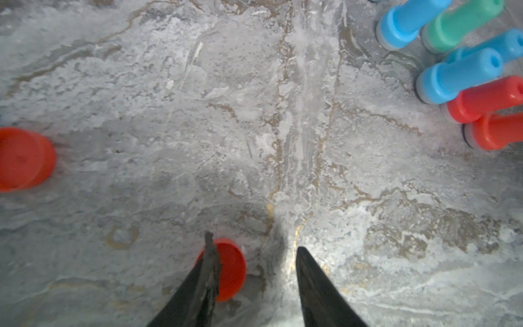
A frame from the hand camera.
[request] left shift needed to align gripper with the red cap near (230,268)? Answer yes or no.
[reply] Yes.
